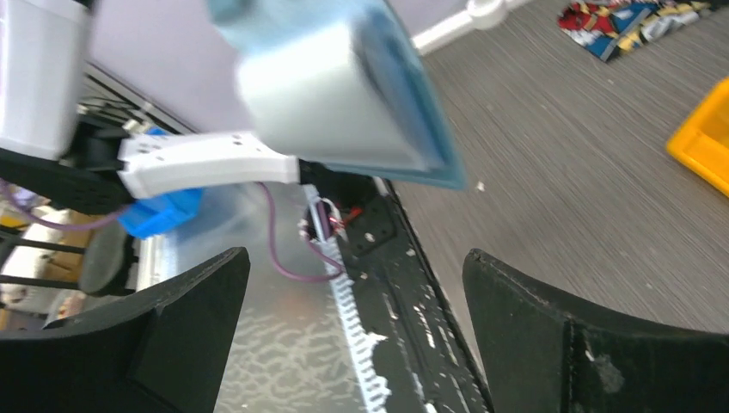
lateral correction for the orange bin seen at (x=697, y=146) = Right
